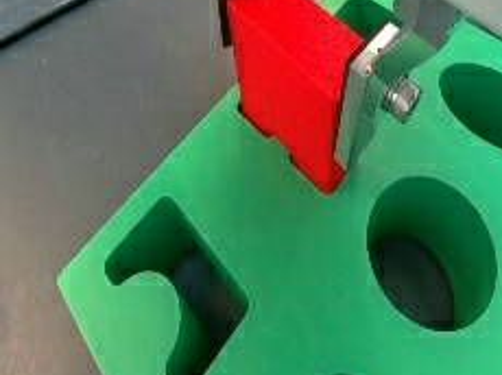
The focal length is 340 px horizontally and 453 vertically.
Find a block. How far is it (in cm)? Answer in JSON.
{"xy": [284, 75], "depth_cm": 14.2}
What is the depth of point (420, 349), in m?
0.128
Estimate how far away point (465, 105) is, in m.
0.205
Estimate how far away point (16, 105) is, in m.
0.277
